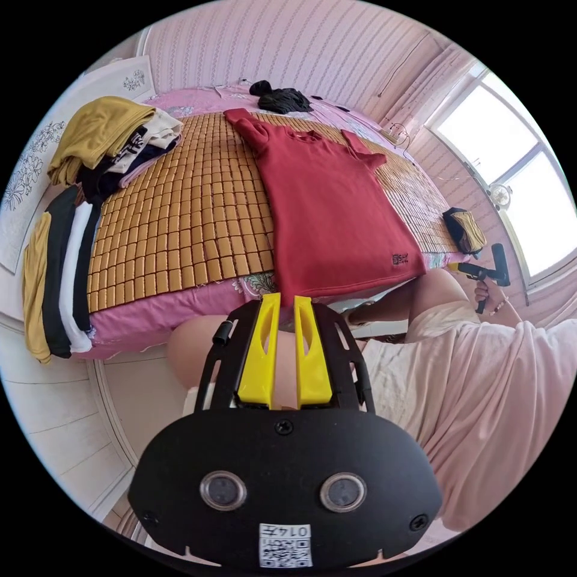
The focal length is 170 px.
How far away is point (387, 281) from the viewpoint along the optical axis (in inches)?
15.45

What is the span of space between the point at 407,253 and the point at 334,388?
0.487 metres

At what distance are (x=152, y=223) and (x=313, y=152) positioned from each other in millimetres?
511

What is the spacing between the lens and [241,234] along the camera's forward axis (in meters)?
0.292

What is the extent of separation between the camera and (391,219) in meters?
0.426

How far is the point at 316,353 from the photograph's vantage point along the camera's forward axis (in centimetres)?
7.9

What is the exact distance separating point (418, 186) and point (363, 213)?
763 millimetres

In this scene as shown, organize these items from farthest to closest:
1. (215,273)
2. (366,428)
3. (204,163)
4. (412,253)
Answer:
(412,253), (204,163), (215,273), (366,428)

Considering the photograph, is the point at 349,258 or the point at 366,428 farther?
the point at 349,258

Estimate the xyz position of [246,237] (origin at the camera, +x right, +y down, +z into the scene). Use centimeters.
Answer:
(-8.2, -10.3, 29.1)

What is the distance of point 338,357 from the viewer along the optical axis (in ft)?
0.252

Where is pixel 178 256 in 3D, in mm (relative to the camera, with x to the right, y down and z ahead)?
(-195, -65, 249)

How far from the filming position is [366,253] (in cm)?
35.9

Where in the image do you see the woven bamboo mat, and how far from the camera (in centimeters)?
[180,222], 26.6 centimeters

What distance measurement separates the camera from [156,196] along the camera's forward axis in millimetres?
263

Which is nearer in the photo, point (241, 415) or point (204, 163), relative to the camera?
point (241, 415)

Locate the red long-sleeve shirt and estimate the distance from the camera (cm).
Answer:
(328, 205), 36.8 cm

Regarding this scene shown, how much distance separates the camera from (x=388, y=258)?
0.381 meters

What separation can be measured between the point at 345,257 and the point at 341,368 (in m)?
0.304
